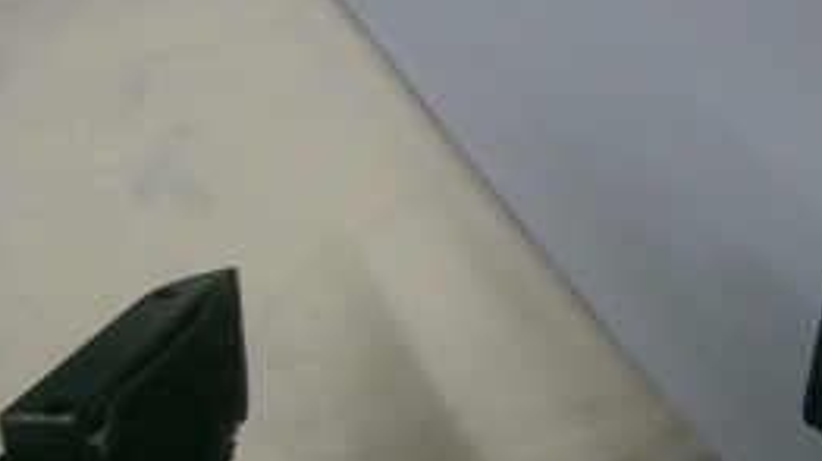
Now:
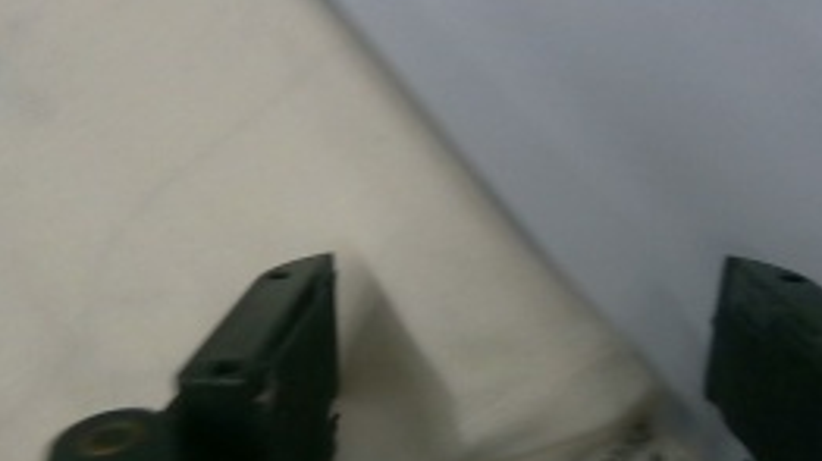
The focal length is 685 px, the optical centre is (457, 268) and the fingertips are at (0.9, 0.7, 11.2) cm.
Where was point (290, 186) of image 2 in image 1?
[413, 278]
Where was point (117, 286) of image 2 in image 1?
[270, 350]
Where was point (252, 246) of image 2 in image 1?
[381, 325]
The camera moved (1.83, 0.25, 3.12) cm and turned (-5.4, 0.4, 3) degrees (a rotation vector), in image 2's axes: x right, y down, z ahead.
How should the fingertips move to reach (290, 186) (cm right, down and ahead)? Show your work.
In image 1: (413, 278)
Lens distortion: small
Without the rotation = (413, 278) rotated by (5.4, -0.4, -3) degrees = (407, 216)
Parallax in x = 407 - 290 = 117 px
Pixels from centre = 407 - 457 = -50 px
Depth = (focal length × move right - pixels from centre × move ahead) / parallax = (685 × 1.83 - (-50) × 3.12) / 117 = (1253.55 - (-156)) / 117 = 1409.55 / 117 = 12.0 cm
Right of the camera = (x - centre x) × depth / focal length = (290 - 457) × 12.0 / 685 = -2.9 cm
Down from the camera = (y - centre y) × depth / focal length = (186 - 268) × 12.0 / 685 = -1.4 cm
Offset = (right, down, depth) - fingertips = (-2.9, -1.4, 12.0) - (0.9, 0.7, 11.2) = (-3.8, -2.1, 0.8) cm
Would closing now pinch that exact spot? maybe
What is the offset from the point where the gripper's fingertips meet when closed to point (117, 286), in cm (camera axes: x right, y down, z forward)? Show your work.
In image 1: (270, 350)
Lens distortion: small
Without the rotation = (270, 350) rotated by (5.4, -0.4, -3) degrees = (269, 295)
Parallax in x = 269 - 117 = 152 px
Pixels from centre = 269 - 457 = -188 px
Depth = (focal length × move right - pixels from centre × move ahead) / parallax = (685 × 1.83 - (-188) × 3.12) / 152 = (1253.55 - (-586.56)) / 152 = 1840.11 / 152 = 12.1 cm
Right of the camera = (x - centre x) × depth / focal length = (117 - 457) × 12.1 / 685 = -6.0 cm
Down from the camera = (y - centre y) × depth / focal length = (286 - 268) × 12.1 / 685 = 0.3 cm
Offset = (right, down, depth) - fingertips = (-6.0, 0.3, 12.1) - (0.9, 0.7, 11.2) = (-6.9, -0.4, 0.9) cm
Would closing now pinch that exact spot? no
